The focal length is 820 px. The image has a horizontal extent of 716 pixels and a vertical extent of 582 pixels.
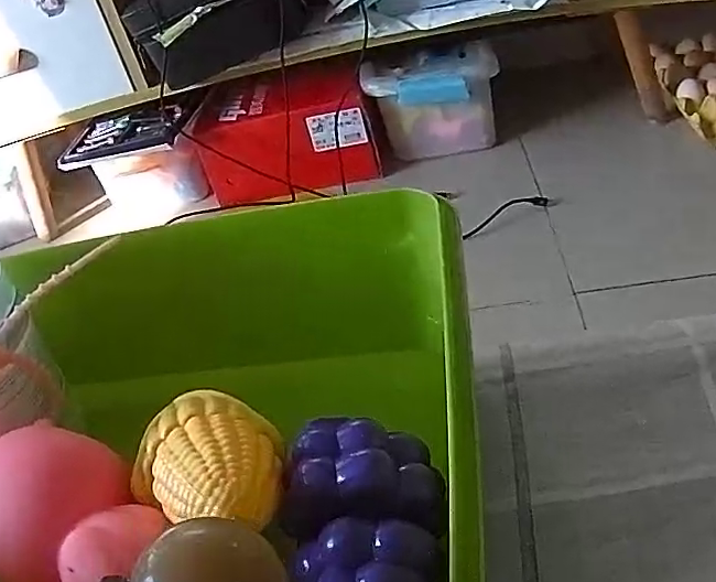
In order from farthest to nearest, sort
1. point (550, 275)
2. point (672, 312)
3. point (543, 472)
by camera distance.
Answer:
point (550, 275) > point (672, 312) > point (543, 472)

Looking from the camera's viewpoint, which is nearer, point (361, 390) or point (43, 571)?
point (43, 571)

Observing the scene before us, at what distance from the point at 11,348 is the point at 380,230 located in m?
0.130

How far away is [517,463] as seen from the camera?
10.12 inches

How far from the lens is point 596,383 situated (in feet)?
0.911

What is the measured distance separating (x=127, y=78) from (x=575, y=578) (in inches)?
36.28

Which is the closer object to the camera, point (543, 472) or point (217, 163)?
point (543, 472)

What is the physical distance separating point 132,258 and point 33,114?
834 millimetres

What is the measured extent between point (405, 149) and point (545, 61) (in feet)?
1.099

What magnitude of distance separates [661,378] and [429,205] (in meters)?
0.100

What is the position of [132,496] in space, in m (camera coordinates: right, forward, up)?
(-0.066, 0.232, -0.061)

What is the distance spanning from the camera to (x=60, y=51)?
0.965m

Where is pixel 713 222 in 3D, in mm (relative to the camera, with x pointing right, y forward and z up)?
(408, 879, 88)

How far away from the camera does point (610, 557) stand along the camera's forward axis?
22.2 cm

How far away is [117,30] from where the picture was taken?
3.130 feet

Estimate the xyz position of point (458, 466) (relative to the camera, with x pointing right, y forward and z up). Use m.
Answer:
(0.023, 0.177, -0.038)

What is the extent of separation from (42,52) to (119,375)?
0.787 m

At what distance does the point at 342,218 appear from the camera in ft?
0.923

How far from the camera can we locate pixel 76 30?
3.114 ft

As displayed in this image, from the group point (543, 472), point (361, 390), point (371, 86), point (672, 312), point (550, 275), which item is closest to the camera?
point (543, 472)

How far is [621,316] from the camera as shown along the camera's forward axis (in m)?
0.789

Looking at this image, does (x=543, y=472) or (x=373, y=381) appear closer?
(x=543, y=472)

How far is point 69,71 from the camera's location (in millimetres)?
983
